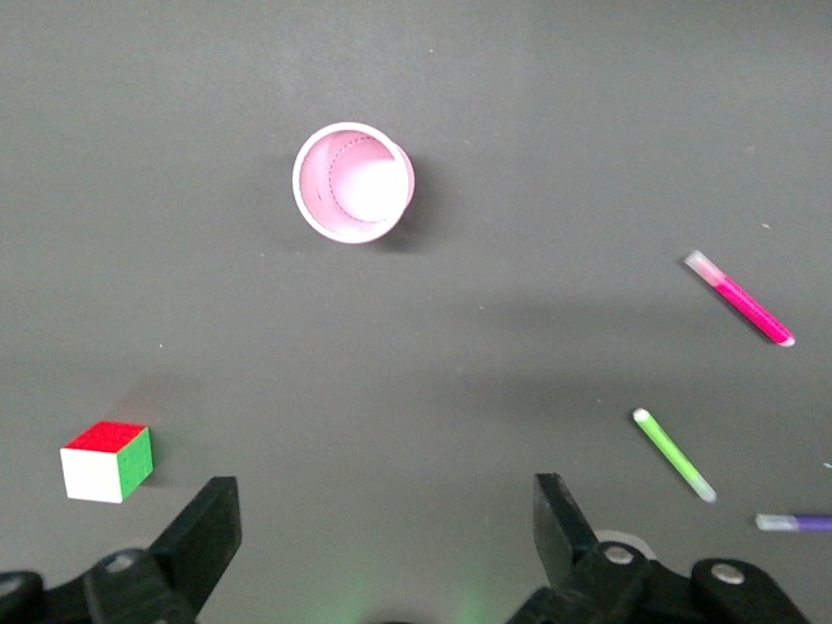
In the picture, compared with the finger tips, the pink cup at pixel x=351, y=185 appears higher.
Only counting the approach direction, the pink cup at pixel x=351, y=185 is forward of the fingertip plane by 12.9 inches.
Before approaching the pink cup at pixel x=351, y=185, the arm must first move 2.2 inches to the left and 6.3 inches up.
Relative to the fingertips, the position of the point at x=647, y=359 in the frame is higher.
